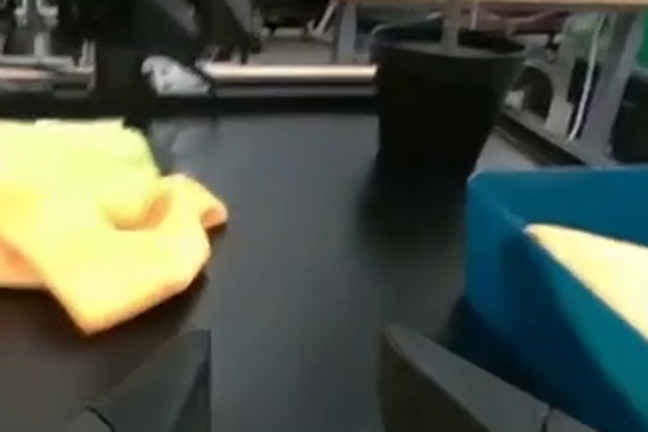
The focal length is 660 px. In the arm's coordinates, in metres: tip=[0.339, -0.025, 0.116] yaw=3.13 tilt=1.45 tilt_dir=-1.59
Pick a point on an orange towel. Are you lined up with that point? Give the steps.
Orange towel: pixel (47, 240)
Spot straight below the gripper: below the image
Gap right in the image: about -0.102 m
Gap up in the image: about 0.209 m
Image right, in the arm's axes = (cos(yaw), sin(yaw)) = (cos(3.13), sin(3.13)) = (-1.000, 0.012)
Image up, in the arm's axes = (-sin(yaw), cos(yaw)) = (-0.012, -1.000)
Move = gap right * image right + gap up * image up = -0.102 * (-1.000, 0.012) + 0.209 * (-0.012, -1.000) = (0.099, -0.210) m
Target = tip + move = (0.339, -0.025) + (0.099, -0.210) = (0.438, -0.235) m
Distance to move = sqrt(0.099^2 + (-0.210)^2) = 0.232 m
Lined up (within 0.02 m)? 0.232 >= 0.02, so no
